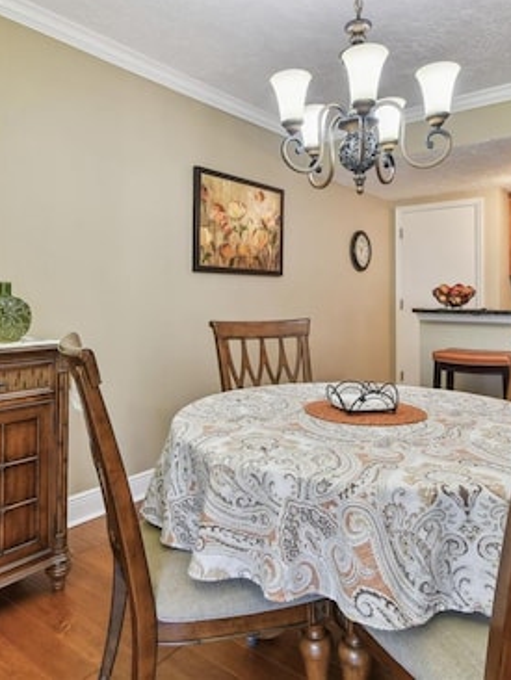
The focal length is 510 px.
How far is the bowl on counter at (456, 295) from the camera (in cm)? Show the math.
Edge pixels: (431, 295), (476, 292)
True span ~ 31.9 cm
Span in the image = sqrt((476 - 431)**2 + (295 - 292)**2) = 45 px
Distance from the camera = focal length * true span / span in the image = 510 * 31.9 / 45 = 361.5 cm
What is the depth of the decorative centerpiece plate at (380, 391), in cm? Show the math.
Edge pixels: (304, 408), (426, 413)
True span ~ 38.5 cm
Span in the image = sqrt((426 - 304)**2 + (413 - 408)**2) = 122 px
Distance from the camera = focal length * true span / span in the image = 510 * 38.5 / 122 = 160.9 cm
